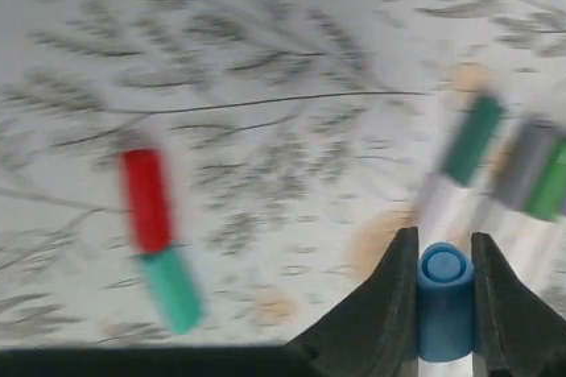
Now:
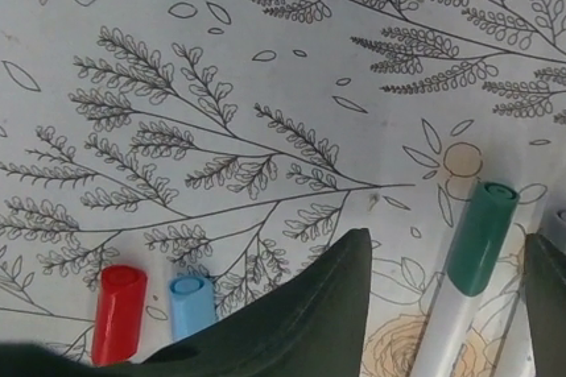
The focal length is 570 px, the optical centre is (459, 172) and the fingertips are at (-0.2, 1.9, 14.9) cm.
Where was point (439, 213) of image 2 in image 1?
[441, 121]
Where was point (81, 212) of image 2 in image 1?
[111, 91]
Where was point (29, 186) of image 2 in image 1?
[61, 57]
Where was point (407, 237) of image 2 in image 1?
[410, 140]
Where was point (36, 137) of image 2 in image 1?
[83, 8]
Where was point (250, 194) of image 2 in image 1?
[284, 89]
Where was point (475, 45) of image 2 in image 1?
out of view
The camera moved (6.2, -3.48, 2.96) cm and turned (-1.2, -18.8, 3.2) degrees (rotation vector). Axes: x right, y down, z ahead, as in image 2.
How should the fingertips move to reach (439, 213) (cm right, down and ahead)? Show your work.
Match in image 1: (441, 121)
Lens distortion: small
With the camera's turn undone = (441, 121) rotated by (1.2, 18.8, -3.2) degrees = (630, 102)
Shift in x = 630 − 439 = 191 px
Pixels from centre = 630 − 459 = 171 px
Depth = (focal length × move right − pixels from centre × move ahead) / shift = (570 × 6.2 − 171 × 2.96) / 191 = (3534 − 506.16) / 191 = 3027.84 / 191 = 15.9 cm
Right of the camera = (x − centre x) × depth / focal length = (439 − 459) × 15.9 / 570 = -0.6 cm
Down from the camera = (y − centre y) × depth / focal length = (213 − 172) × 15.9 / 570 = 1.1 cm
Offset = (right, down, depth) − fingertips = (-0.6, 1.1, 15.9) − (-0.2, 1.9, 14.9) = (-0.4, -0.8, 1.0) cm
If I closed now, would that point be between the fingertips? maybe
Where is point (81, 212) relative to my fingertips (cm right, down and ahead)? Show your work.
Match in image 1: (111, 91)
Lens distortion: small
With the camera's turn undone = (111, 91) rotated by (1.2, 18.8, -3.2) degrees = (327, 102)
Shift in x = 327 − 81 = 246 px
Pixels from centre = 327 − 459 = -132 px
Depth = (focal length × move right − pixels from centre × move ahead) / shift = (570 × 6.2 − (-132) × 2.96) / 246 = (3534 − (-390.72)) / 246 = 3924.72 / 246 = 16.0 cm
Right of the camera ≈ -10.8 cm
Down from the camera ≈ 1.1 cm
Offset = (right, down, depth) − fingertips = (-10.8, 1.1, 16.0) − (-0.2, 1.9, 14.9) = (-10.6, -0.8, 1.1) cm
If I closed now, would that point be between the fingertips? no
